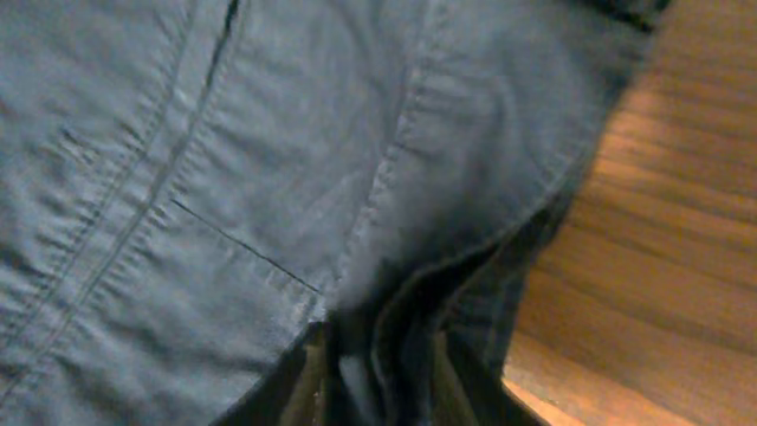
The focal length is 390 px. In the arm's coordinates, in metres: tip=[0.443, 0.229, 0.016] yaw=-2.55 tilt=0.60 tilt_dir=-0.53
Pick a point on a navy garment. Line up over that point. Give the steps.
Navy garment: at (285, 160)
Spot straight below the gripper: (393, 336)
Offset right in the image ≈ -0.041 m
Offset up in the image ≈ 0.057 m
Image right, in the arm's axes = (cos(yaw), sin(yaw)) = (cos(-2.55), sin(-2.55)) = (-0.830, -0.558)
Image up, in the arm's axes = (-sin(yaw), cos(yaw)) = (0.558, -0.830)
Move = offset right · image right + offset up · image up = -0.041 · (-0.830, -0.558) + 0.057 · (0.558, -0.830) = (0.066, -0.024) m
Target = tip + move = (0.443, 0.229) + (0.066, -0.024) = (0.509, 0.205) m
Length of the move = √(0.066² + (-0.024)²) = 0.070 m
Already lined up (within 0.02 m)? 0.070 ≥ 0.02, so no
